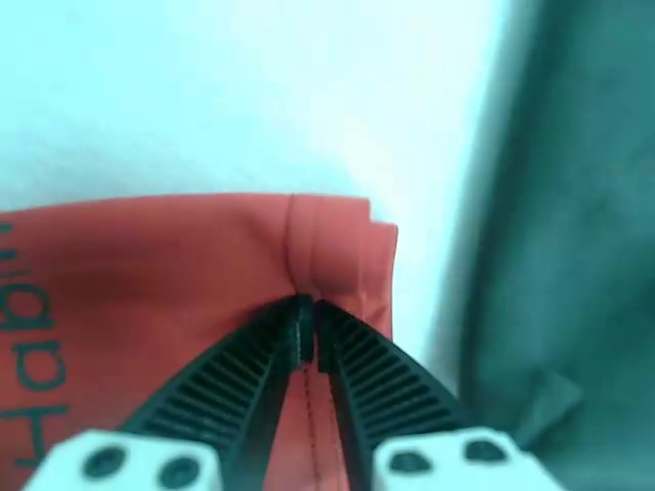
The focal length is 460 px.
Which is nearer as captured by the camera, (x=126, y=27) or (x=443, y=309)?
(x=126, y=27)

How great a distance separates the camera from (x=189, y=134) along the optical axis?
0.110 metres

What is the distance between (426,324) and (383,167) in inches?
1.80

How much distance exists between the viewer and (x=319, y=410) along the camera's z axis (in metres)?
0.134

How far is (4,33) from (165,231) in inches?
2.24

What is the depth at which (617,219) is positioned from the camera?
0.109 meters

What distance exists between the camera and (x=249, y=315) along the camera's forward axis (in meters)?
0.123

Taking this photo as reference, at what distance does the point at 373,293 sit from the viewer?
120mm

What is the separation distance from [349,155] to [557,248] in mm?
55

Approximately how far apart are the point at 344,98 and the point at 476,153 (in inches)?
1.32

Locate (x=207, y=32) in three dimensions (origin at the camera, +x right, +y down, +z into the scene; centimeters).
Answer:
(-2.9, -4.7, 10.2)

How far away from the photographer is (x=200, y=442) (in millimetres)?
81

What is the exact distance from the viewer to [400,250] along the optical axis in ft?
0.391

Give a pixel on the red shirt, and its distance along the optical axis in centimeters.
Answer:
(155, 277), 11.6 centimeters

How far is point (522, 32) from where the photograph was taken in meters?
0.099

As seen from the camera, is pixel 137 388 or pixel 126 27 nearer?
pixel 126 27

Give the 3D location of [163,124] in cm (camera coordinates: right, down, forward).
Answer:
(-4.1, -2.9, 11.0)

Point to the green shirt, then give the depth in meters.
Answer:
(573,257), 0.113 meters
